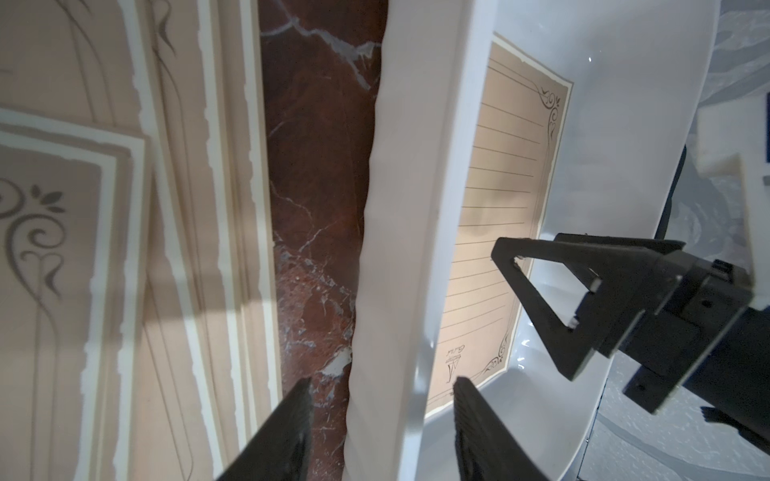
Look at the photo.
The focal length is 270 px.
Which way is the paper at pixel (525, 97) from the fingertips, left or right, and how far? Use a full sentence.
The side-to-side move that centers the gripper on the paper at pixel (525, 97) is 9.9 cm to the right.
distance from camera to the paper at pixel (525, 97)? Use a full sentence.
Measured from the camera, the paper at pixel (525, 97) is 18.8 cm away.
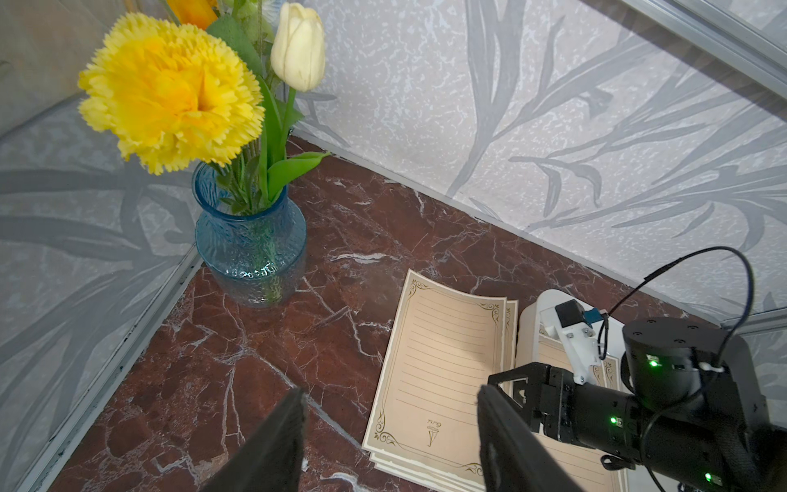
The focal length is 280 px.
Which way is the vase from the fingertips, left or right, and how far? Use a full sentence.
The side-to-side move that centers the gripper on the vase is 14.7 cm to the left.
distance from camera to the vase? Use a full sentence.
Measured from the camera, the vase is 29.2 cm away.
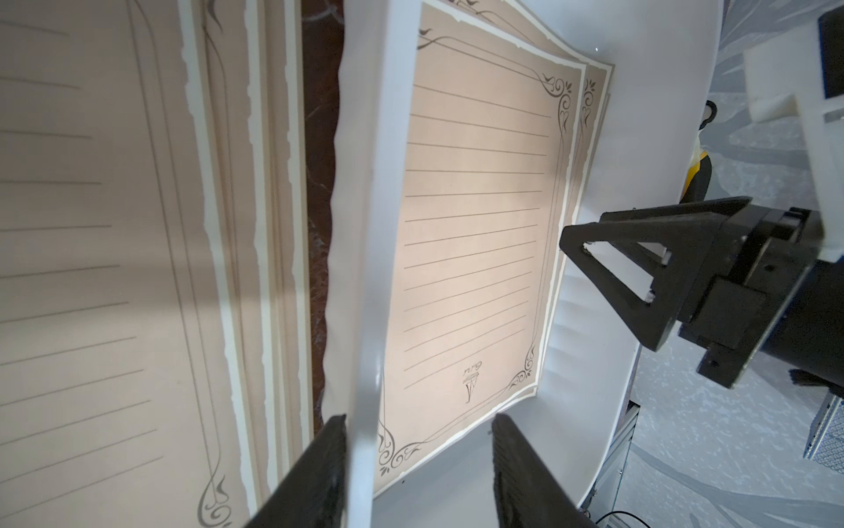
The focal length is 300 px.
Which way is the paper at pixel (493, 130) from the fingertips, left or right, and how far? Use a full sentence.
The side-to-side move that centers the gripper on the paper at pixel (493, 130) is 4.5 cm to the right.
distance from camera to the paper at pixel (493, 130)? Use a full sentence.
Measured from the camera, the paper at pixel (493, 130) is 17.8 cm away.
